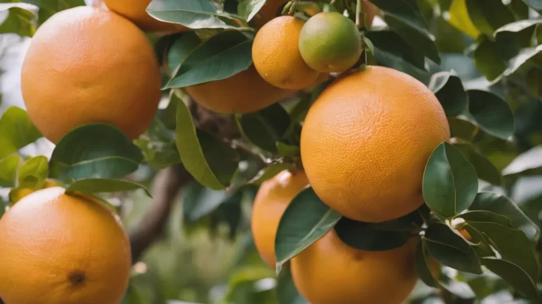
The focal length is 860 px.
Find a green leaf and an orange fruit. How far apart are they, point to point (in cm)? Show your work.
Green leaf: at (202, 151), depth ≈ 61.3 cm
Orange fruit: at (371, 142), depth ≈ 50.8 cm
Difference in the image plane ≈ 10.9 cm
Depth difference = 61.3 - 50.8 = 10.5 cm
Straight-line distance = √(difference in the image plane² + depth difference²) = √(10.9² + 10.5²) = 15.1 cm
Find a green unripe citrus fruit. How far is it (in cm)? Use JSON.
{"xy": [330, 42], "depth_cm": 50.5}
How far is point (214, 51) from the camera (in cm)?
58.2
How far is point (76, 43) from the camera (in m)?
0.570
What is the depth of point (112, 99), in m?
0.572
